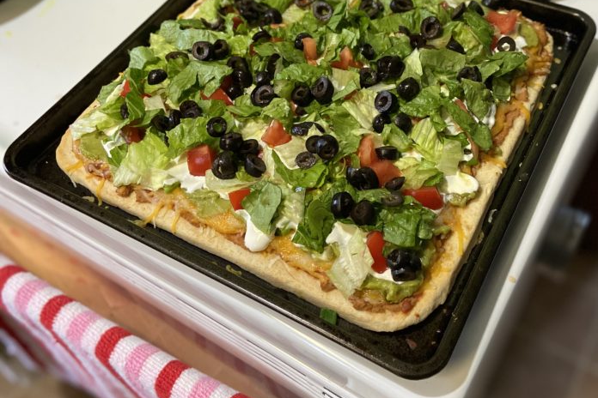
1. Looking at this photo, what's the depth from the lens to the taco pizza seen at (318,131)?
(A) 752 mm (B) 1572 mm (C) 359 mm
(A)
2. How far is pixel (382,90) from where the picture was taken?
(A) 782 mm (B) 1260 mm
(A)
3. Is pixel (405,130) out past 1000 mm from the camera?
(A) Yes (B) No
(B)
